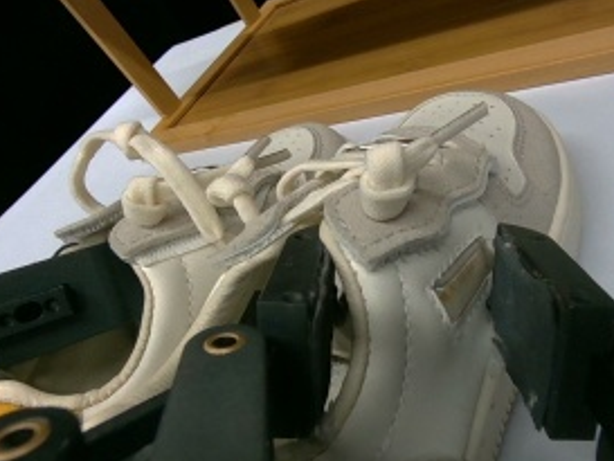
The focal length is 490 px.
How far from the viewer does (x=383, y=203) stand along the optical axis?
0.293 feet

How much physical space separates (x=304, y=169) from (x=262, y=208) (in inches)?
0.56

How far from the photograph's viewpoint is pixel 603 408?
6.3 cm

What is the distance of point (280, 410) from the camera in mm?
74

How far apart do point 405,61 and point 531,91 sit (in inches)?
3.35

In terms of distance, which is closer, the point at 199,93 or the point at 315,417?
the point at 315,417

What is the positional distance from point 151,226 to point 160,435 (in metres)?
0.075

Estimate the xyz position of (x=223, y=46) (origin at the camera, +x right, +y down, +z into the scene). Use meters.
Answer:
(-0.079, -0.180, 0.491)

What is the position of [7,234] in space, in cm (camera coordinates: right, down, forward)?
(-23.0, 0.3, 41.2)

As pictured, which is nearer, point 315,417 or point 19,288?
point 315,417

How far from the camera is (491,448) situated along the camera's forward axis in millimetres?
92

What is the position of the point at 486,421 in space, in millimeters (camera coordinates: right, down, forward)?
(34, 36, 88)

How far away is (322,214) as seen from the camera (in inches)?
4.00

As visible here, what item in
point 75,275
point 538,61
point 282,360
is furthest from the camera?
point 538,61

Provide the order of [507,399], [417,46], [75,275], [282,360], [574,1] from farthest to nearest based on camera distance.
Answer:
[417,46] → [574,1] → [75,275] → [507,399] → [282,360]

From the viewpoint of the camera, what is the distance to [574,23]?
209 mm

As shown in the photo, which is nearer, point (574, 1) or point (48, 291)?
point (48, 291)

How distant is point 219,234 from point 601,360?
3.04 inches

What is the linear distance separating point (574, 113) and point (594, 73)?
2.4 centimetres

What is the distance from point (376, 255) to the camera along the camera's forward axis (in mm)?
84

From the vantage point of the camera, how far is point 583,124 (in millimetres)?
171

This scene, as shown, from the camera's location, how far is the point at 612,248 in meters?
0.133

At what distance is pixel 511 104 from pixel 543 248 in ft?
0.290
